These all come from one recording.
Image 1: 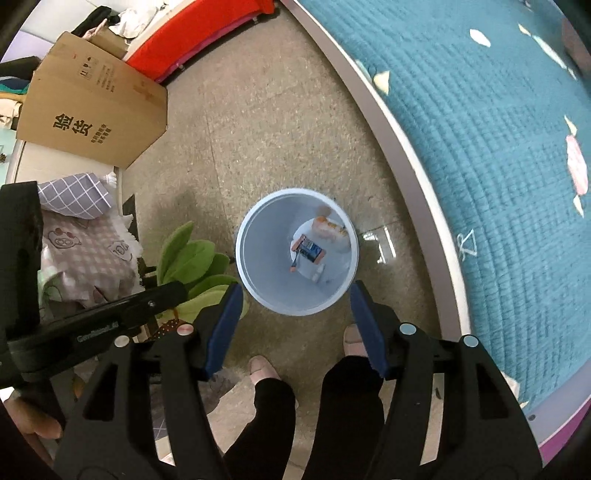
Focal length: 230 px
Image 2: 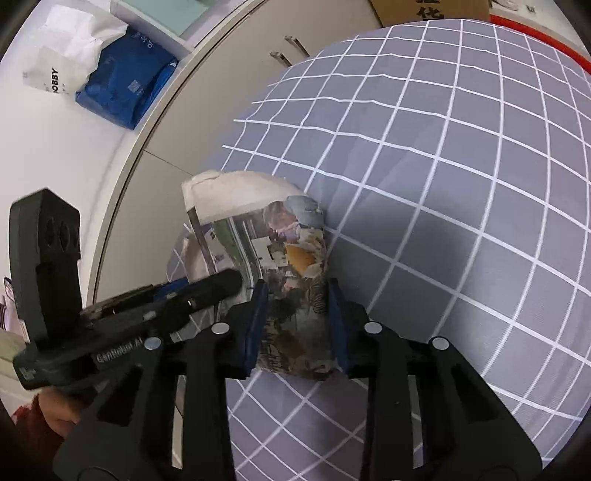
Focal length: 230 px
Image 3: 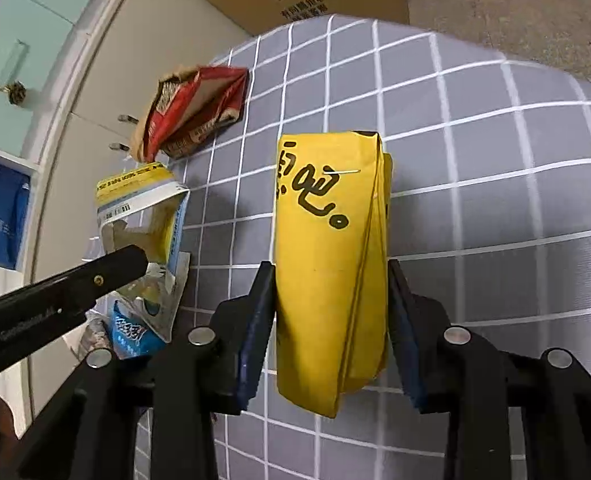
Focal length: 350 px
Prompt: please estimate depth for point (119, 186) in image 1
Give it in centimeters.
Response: Approximately 105.6 cm

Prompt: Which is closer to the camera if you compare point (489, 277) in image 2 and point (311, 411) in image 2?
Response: Point (489, 277) in image 2

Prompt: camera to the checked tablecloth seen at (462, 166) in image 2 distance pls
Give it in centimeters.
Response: Approximately 10.0 cm

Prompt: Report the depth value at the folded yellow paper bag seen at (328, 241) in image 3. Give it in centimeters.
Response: Approximately 11.1 cm

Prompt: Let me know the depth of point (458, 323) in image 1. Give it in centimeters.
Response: Approximately 21.3 cm

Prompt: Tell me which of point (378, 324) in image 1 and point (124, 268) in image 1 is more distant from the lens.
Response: Point (124, 268) in image 1

